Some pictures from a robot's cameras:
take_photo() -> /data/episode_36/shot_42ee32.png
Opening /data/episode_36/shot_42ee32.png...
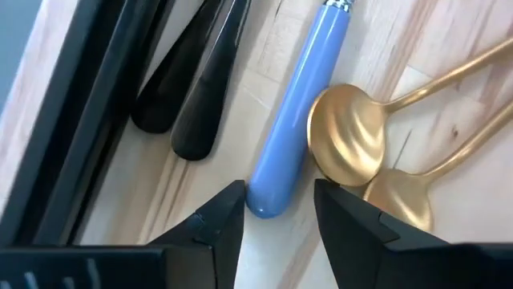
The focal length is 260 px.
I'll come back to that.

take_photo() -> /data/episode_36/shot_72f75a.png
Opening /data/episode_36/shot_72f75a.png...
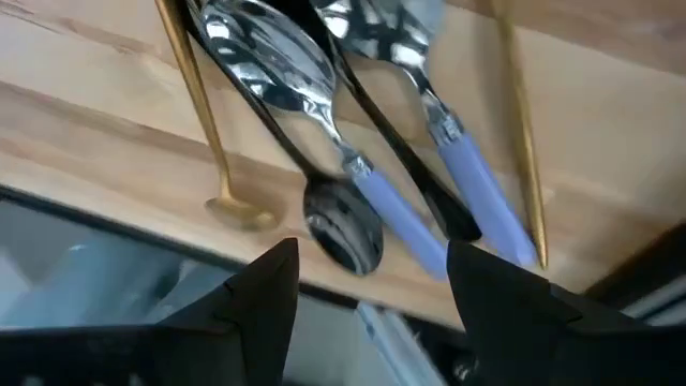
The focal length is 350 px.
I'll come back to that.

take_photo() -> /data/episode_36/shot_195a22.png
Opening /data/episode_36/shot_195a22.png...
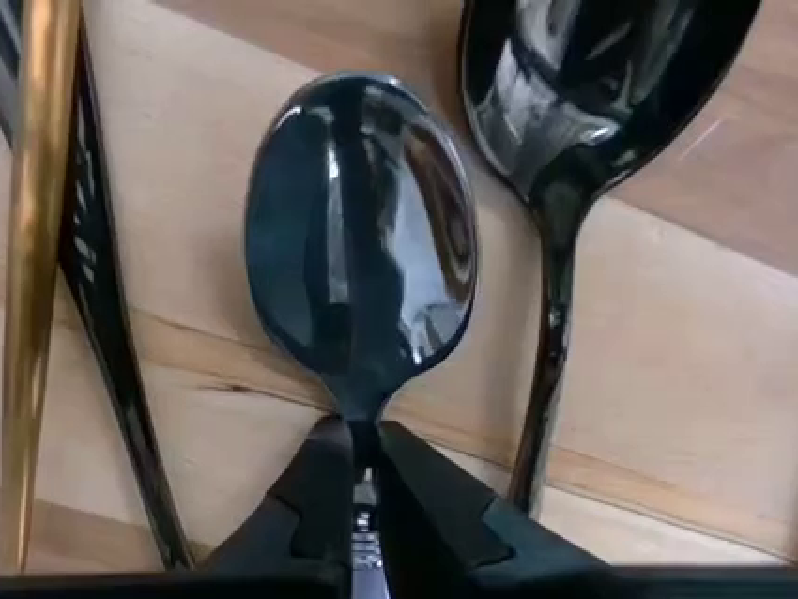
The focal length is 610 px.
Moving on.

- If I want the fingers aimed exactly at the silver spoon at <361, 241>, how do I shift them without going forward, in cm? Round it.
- left: 0 cm and up: 4 cm
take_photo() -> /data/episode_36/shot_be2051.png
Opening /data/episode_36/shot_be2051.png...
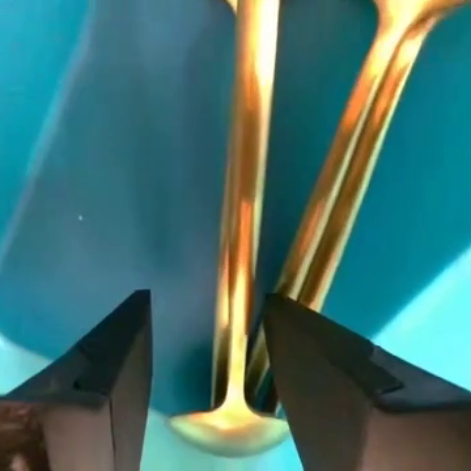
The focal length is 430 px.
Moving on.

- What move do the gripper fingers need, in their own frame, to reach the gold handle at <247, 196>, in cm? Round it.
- right: 1 cm, up: 3 cm and back: 0 cm
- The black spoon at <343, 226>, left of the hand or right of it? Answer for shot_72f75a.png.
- left
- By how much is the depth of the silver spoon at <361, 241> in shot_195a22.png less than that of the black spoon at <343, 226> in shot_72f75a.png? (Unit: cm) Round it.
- 9 cm
